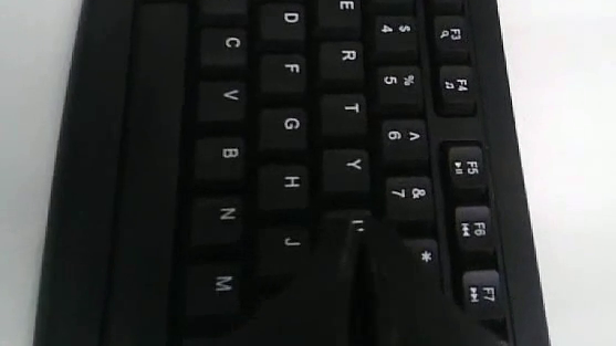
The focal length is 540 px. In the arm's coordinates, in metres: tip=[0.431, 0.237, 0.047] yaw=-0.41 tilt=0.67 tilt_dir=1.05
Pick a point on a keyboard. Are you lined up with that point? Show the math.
Keyboard: at (289, 69)
Spot straight below the gripper: (343, 292)
Gap right in the image ≈ -0.018 m
Gap up in the image ≈ 0.070 m
Image right, in the arm's axes = (cos(yaw), sin(yaw)) = (cos(-0.41), sin(-0.41)) = (0.917, -0.399)
Image up, in the arm's axes = (-sin(yaw), cos(yaw)) = (0.399, 0.917)
Move = gap right * image right + gap up * image up = -0.018 * (0.917, -0.399) + 0.070 * (0.399, 0.917) = (0.011, 0.071) m
Target = tip + move = (0.431, 0.237) + (0.011, 0.071) = (0.442, 0.308) m
Length of the move = sqrt(0.011^2 + 0.071^2) = 0.072 m
Lined up (within 0.02 m)? 0.072 >= 0.02, so no
